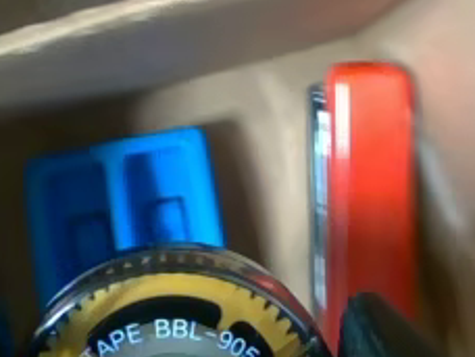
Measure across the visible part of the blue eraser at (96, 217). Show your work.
Actual span ≈ 5.2 cm
Edges: (29, 233), (212, 192)
Apparent span = sqrt((212 - 29)^2 + (233 - 192)^2) = 188 px
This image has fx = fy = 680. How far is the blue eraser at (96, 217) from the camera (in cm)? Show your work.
Depth = focal length * actual span / apparent span = 680 * 5.2 / 188 = 18.8 cm
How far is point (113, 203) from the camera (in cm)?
18.8
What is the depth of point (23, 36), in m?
0.107
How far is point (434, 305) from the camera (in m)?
0.187
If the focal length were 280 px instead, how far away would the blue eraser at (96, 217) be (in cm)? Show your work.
Depth = focal length * actual span / apparent span = 280 * 5.2 / 188 = 7.7 cm
